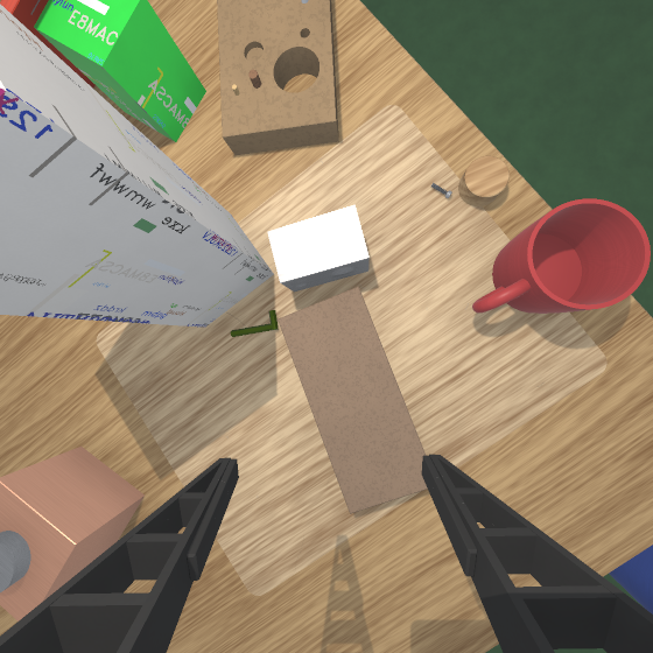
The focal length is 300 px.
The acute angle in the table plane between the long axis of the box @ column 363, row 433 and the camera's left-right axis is 69°.
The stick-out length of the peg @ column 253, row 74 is 1.0 cm.
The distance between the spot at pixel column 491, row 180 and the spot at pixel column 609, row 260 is 10.6 cm.
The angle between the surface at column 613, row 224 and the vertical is 0°.
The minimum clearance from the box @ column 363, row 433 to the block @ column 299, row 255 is 1.5 cm.
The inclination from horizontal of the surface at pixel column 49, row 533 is 1°.
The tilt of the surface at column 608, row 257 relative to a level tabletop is 88°.
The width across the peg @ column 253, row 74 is 0.8 cm.
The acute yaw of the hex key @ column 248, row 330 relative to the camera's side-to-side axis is 9°.
